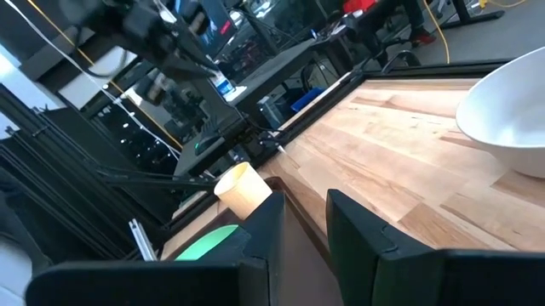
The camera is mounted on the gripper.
From the camera, how far is the white bowl at pixel x=500, y=111? Answer: 32.0 cm.
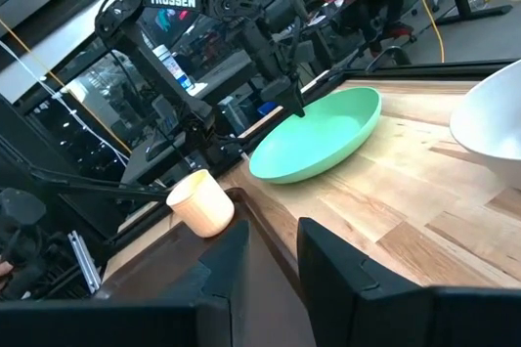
From the camera, how far is the tray at pixel x=278, y=328? Answer: 31.3 cm.
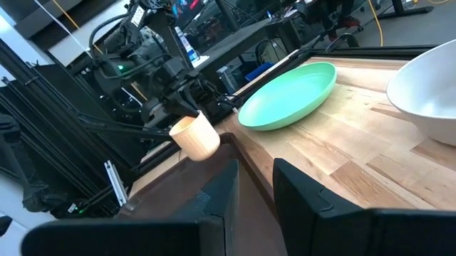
From the camera, how far is the cup at pixel x=194, y=134? Answer: 48.1 cm.
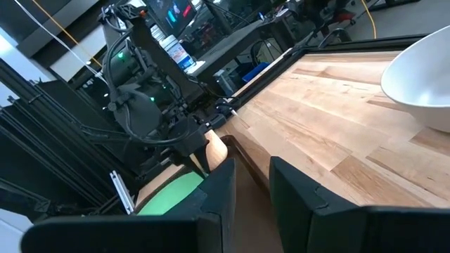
From the camera, how far is the white bowl at pixel x=416, y=74? Answer: 31.2 cm.
